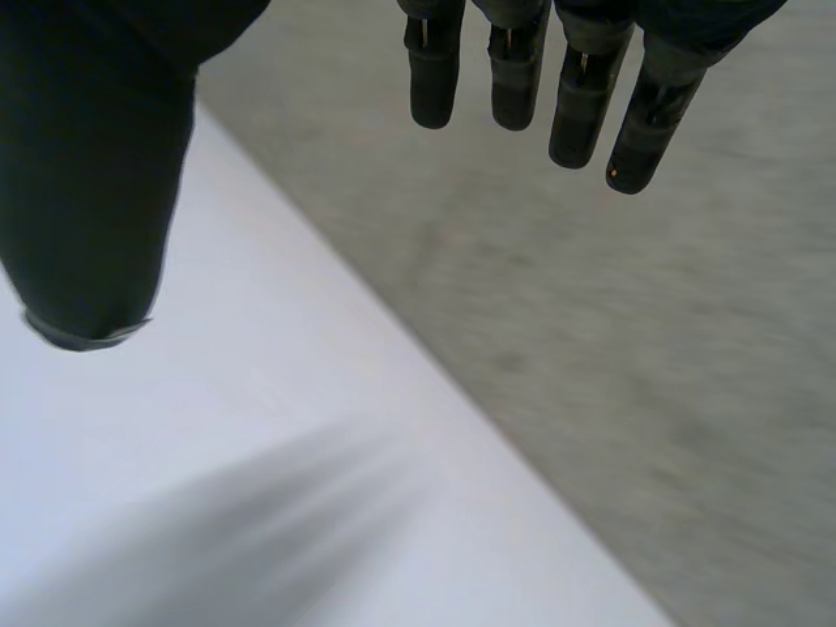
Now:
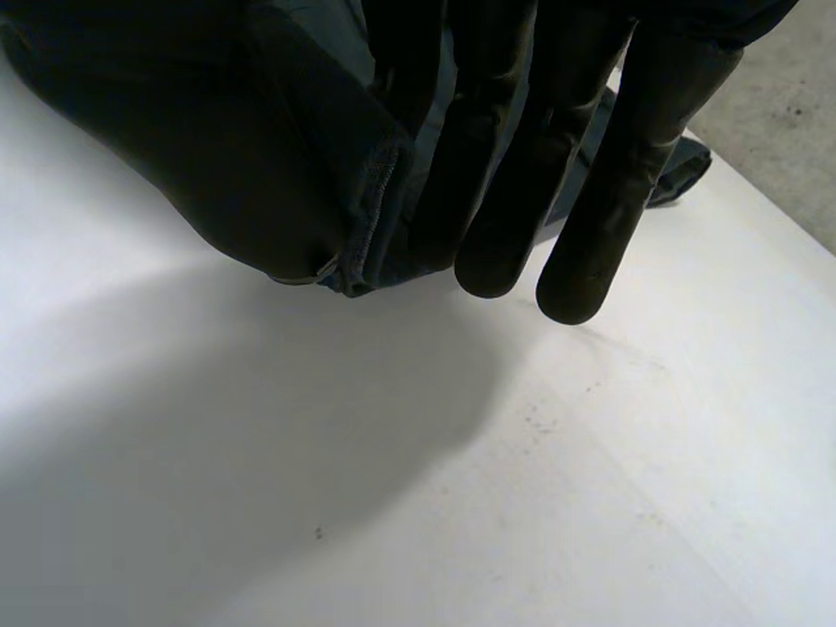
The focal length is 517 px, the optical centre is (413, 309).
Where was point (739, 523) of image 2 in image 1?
out of view
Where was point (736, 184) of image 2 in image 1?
[454, 421]
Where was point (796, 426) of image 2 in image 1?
out of view
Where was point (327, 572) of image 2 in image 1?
out of view
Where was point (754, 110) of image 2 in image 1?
[474, 350]
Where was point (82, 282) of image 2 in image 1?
out of view
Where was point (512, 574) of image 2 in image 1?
out of view
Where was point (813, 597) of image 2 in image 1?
out of view
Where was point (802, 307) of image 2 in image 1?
[468, 577]
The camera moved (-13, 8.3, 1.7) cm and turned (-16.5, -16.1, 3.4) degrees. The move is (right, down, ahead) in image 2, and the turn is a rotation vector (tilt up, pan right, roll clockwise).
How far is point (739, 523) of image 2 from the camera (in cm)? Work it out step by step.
In image 1: out of view, so can't triangulate
Depth ~ 18.7 cm
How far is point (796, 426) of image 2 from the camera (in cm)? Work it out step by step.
In image 1: out of view, so can't triangulate
Depth ~ 25.5 cm
